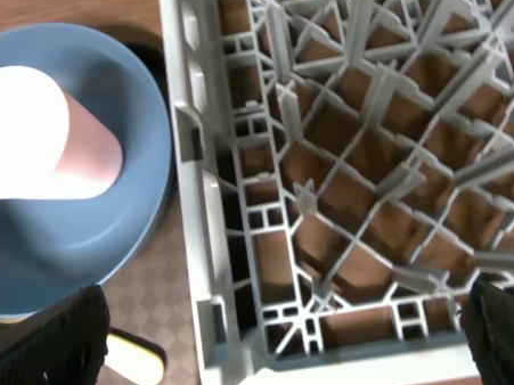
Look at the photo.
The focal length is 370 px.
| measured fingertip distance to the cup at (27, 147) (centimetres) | 18.4 |
